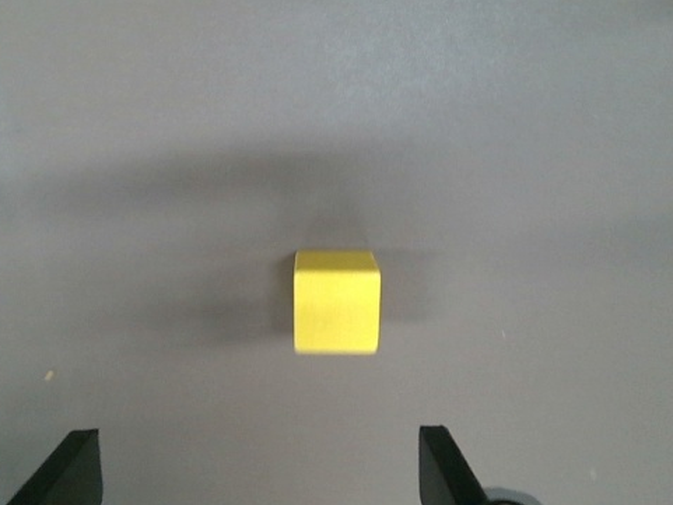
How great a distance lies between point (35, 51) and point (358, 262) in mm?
238

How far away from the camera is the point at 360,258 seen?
0.341 metres

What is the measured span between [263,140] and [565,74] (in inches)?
7.32

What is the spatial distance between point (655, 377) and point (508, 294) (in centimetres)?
12.0

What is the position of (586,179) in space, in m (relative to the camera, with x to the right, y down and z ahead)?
(0.155, -0.046, 0.347)

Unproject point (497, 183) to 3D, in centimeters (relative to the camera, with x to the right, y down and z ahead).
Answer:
(10.0, -4.3, 34.6)

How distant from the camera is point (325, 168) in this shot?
0.341 m

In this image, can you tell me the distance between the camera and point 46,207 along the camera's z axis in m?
0.340

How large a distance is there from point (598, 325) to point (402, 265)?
138mm

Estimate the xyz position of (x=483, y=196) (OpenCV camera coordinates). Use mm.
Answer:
(92, -36, 348)

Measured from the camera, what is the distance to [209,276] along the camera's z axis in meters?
0.356

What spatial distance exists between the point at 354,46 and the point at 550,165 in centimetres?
14.2

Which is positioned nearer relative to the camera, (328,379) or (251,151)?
(251,151)

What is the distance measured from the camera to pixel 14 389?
0.373 m

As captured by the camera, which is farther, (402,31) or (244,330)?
(244,330)

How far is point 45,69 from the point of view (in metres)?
0.318

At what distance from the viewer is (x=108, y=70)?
32.0cm

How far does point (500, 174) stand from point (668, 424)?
0.217 meters

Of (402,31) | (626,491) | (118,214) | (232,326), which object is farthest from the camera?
(626,491)

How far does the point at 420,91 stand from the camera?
0.330m

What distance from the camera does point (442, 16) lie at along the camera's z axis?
319 millimetres

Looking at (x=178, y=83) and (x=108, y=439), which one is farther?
(x=108, y=439)

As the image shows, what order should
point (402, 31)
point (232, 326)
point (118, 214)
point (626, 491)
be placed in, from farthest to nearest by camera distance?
point (626, 491)
point (232, 326)
point (118, 214)
point (402, 31)
